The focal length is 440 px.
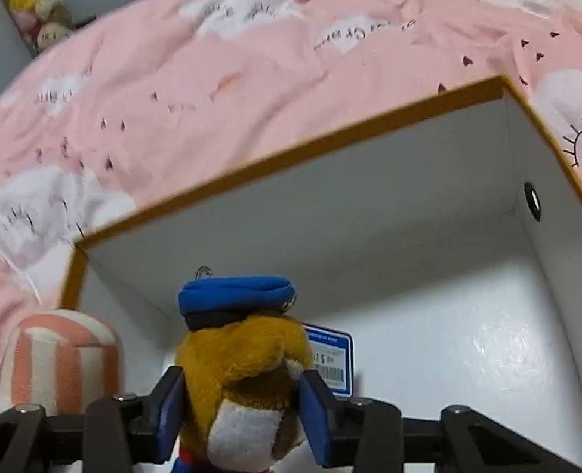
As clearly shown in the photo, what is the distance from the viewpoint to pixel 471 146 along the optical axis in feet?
0.786

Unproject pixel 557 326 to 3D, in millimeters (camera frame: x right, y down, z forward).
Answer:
(160, 49, 228)

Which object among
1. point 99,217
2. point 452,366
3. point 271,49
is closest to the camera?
point 452,366

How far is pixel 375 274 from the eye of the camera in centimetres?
30.8

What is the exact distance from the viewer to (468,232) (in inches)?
11.50

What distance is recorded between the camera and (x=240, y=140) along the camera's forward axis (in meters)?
0.407

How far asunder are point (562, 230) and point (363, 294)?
0.486ft

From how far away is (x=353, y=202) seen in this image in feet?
0.889

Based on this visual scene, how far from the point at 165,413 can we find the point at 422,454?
0.060 metres

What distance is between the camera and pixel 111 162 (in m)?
0.476

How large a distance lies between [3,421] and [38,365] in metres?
0.091

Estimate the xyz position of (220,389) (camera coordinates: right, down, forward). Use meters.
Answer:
(-0.019, 0.043, 0.119)

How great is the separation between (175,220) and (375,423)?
0.217 metres

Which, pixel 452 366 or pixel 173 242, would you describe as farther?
pixel 173 242

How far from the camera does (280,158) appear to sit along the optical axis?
0.795ft

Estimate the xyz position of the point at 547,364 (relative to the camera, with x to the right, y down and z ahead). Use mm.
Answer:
(150, 69, 219)

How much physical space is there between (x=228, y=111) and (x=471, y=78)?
0.780 feet

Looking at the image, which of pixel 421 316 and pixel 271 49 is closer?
pixel 421 316

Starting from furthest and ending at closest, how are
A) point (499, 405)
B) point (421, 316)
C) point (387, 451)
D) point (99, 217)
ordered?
point (99, 217) > point (421, 316) > point (499, 405) > point (387, 451)

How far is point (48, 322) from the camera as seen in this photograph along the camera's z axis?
0.537 feet

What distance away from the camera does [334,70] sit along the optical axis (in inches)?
17.23

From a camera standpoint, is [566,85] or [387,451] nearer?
[387,451]

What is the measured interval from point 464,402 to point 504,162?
143 mm
